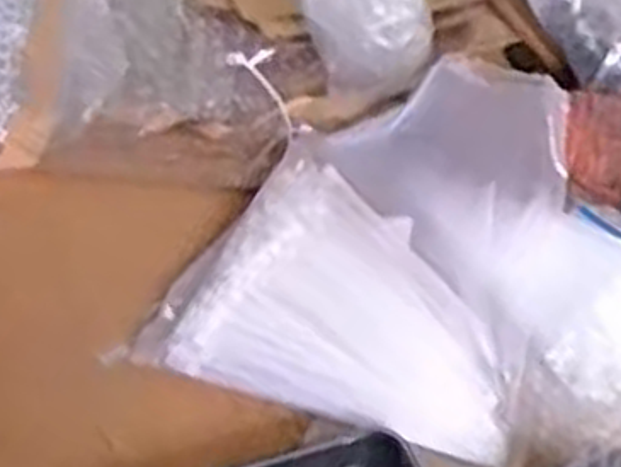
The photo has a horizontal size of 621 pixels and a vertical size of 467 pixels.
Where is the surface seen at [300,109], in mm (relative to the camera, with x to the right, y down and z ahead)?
(-7, -89, 853)

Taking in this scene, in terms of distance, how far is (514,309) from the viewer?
682mm

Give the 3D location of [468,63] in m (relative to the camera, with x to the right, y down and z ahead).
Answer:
(0.102, -0.108, 0.748)

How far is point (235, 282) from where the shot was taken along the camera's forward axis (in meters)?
0.740

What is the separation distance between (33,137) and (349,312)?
0.721 feet

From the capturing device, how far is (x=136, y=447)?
693 millimetres

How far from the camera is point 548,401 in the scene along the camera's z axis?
2.166ft

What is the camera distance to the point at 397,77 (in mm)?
838

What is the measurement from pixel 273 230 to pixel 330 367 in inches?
4.08

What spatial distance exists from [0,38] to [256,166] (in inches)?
7.63

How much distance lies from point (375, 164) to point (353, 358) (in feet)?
0.471

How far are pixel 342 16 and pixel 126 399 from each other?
12.35 inches

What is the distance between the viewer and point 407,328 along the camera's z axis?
721mm

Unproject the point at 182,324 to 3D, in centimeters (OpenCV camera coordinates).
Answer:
(-7.9, 5.7, 72.0)

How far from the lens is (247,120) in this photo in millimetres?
844

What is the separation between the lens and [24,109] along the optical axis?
0.675 metres

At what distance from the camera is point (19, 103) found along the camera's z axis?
0.687m
